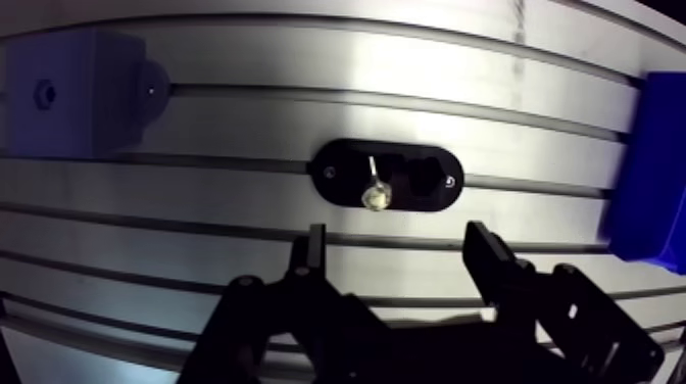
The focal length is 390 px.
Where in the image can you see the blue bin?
[648,174]

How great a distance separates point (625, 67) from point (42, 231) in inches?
20.53

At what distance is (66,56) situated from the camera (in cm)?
17.7

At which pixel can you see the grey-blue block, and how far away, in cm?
(70,91), 18.3 cm

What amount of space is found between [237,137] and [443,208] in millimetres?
150

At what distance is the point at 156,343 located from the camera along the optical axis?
306mm

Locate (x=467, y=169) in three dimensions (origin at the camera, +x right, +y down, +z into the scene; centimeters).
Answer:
(9.9, -1.9, 26.7)

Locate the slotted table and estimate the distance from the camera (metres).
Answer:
[256, 62], 0.248 metres

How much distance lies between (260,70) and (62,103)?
0.130 metres

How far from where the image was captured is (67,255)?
0.934ft

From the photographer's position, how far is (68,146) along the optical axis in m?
0.191

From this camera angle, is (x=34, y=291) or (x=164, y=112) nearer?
(x=164, y=112)

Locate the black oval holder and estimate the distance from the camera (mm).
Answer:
(342, 194), 257 mm

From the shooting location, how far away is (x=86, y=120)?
0.188m

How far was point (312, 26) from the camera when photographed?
246 millimetres

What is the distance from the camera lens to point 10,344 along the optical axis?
297 mm

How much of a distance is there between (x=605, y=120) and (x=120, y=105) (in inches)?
14.22

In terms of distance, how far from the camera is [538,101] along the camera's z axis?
25.4cm

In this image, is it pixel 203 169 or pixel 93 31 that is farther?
pixel 203 169

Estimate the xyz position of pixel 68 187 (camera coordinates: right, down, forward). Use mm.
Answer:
(-211, -7, 269)
